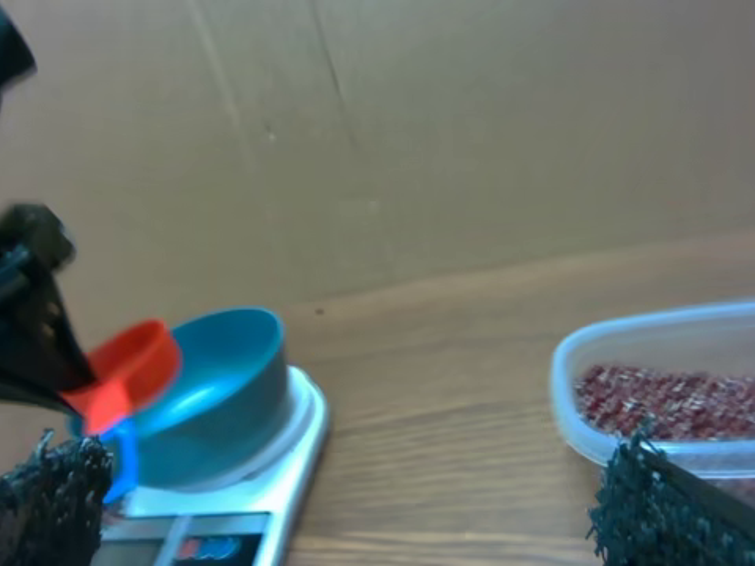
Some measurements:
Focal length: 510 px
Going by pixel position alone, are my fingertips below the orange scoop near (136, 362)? Yes.
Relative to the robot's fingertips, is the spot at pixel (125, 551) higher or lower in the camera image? The spot at pixel (125, 551) is lower in the camera image.
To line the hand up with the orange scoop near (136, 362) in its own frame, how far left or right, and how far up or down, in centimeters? You'd move 11.7 centimeters left and 7.7 centimeters down.
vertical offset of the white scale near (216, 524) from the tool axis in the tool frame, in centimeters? It's 21.8 centimeters down in the gripper's frame.
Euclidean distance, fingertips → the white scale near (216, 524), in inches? It's 11.5 inches.
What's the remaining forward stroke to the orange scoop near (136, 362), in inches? 5.9 inches forward.
